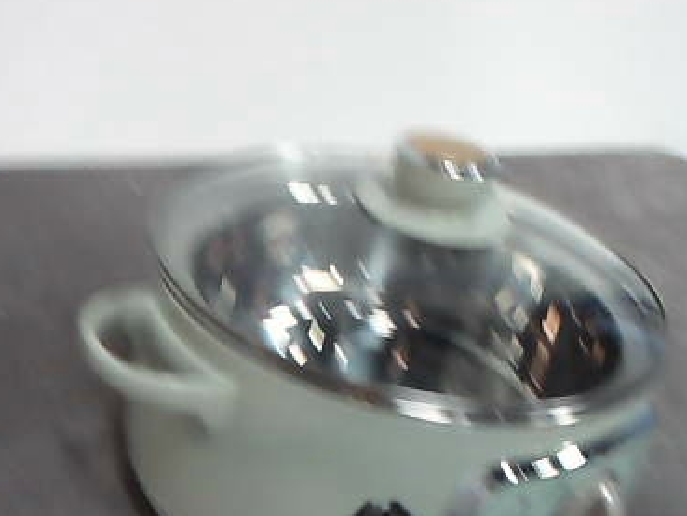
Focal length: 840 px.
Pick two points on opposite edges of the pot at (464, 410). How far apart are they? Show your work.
Actual size ≈ 23.6 cm
Opposite edges: (90, 365), (658, 365)
Size in pixels = 658 − 90 = 568 px
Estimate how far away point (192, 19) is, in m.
0.72
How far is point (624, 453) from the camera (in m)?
0.35
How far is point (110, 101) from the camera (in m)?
0.72
